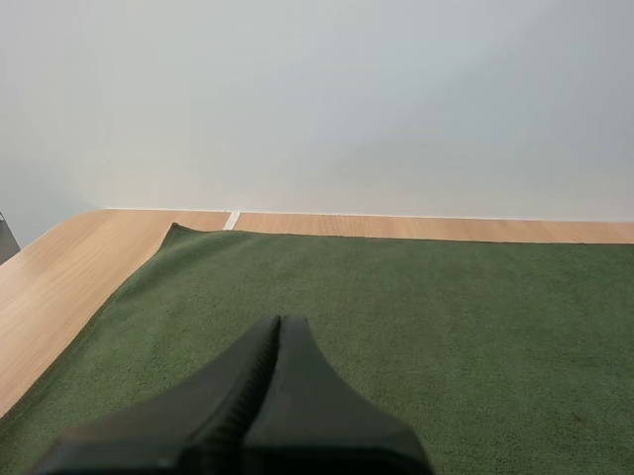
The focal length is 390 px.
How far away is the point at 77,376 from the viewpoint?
0.898ft

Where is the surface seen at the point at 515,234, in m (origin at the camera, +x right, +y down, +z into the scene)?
(0.225, -0.001, 0.450)

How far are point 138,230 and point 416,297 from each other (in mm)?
338

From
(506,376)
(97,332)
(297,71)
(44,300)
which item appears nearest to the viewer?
(506,376)

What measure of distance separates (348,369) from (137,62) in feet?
1.263

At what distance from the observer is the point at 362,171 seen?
46.6 cm

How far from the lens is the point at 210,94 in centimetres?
42.8

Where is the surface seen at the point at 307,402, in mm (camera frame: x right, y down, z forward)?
(-3, 28, 64)

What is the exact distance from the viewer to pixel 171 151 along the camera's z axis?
18.44 inches

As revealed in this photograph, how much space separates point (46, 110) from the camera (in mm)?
450

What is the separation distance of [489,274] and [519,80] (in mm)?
208

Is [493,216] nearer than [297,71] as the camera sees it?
No

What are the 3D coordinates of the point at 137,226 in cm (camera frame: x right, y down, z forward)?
(-23.1, -1.1, 47.4)

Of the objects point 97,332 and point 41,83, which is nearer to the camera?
point 97,332

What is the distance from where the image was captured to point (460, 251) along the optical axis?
40.1 centimetres

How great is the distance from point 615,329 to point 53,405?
42.6cm

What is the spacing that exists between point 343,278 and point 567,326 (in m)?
0.194

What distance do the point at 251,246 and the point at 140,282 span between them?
11.6cm

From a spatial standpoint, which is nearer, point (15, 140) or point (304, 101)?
point (304, 101)

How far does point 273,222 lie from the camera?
0.478m

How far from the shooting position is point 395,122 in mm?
432

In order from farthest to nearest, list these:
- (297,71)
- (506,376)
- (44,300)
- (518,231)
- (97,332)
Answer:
(518,231) → (297,71) → (44,300) → (97,332) → (506,376)

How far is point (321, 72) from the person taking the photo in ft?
1.341
